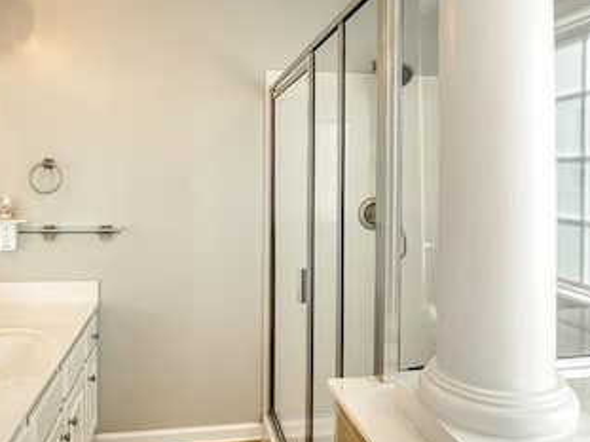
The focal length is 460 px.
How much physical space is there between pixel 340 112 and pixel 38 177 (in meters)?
1.68

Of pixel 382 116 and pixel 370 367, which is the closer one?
pixel 382 116

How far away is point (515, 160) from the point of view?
80 centimetres

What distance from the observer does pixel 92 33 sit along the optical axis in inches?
88.6

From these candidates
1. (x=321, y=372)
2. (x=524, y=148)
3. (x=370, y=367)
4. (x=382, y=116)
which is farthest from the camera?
(x=321, y=372)

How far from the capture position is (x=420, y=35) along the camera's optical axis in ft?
3.70

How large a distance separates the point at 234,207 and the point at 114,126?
2.54 feet

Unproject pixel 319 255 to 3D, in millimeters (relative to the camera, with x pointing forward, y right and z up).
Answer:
(1786, 82, -117)

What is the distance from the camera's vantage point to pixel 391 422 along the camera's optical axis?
3.18 ft

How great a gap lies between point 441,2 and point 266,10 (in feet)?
6.06

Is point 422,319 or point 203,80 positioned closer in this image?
point 422,319

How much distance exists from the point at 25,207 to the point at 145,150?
2.21ft

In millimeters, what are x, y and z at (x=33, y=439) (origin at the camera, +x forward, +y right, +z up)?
(1437, -812, -661)

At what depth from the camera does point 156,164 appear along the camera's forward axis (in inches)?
95.0

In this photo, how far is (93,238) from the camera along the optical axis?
238 centimetres

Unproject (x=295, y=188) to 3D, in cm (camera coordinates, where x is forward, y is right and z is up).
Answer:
(210, -1, 16)

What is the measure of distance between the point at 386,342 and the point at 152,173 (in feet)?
5.59

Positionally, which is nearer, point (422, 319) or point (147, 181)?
point (422, 319)

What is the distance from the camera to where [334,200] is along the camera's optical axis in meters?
1.56

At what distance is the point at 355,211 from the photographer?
137 cm

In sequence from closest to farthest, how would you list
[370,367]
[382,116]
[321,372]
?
[382,116]
[370,367]
[321,372]

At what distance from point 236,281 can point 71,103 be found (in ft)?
4.26

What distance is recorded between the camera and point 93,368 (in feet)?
7.60
